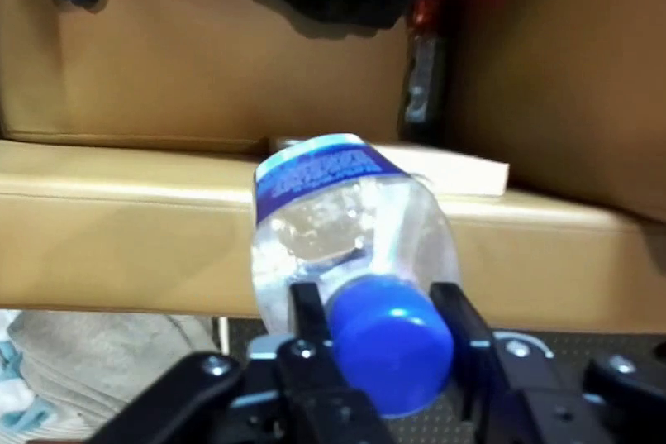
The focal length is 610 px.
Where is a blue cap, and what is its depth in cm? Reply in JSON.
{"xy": [394, 351], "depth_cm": 14.6}
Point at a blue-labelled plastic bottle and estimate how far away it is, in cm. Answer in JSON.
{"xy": [349, 227], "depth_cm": 17.9}
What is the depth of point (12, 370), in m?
0.95
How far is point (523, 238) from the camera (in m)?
0.46
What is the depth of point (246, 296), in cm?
46.0
